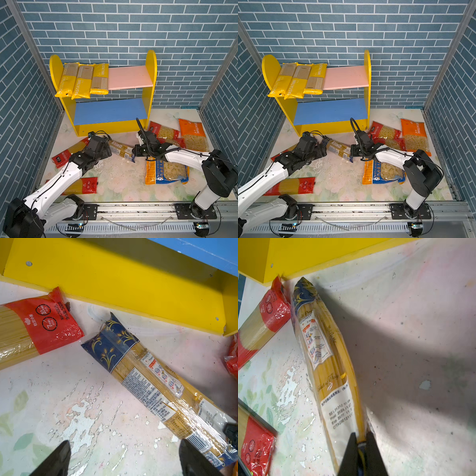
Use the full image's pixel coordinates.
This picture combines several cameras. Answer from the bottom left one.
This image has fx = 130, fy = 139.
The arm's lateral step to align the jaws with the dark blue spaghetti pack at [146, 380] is 3.6 centimeters to the right.
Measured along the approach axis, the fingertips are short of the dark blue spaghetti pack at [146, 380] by 10.9 centimeters.
